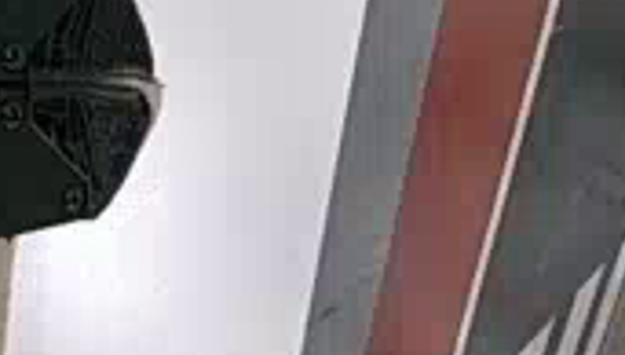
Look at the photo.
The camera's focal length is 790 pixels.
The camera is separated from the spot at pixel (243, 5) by 0.42 m.
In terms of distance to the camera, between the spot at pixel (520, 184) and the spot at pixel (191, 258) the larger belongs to the spot at pixel (520, 184).
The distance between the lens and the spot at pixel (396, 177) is 2.49 m.
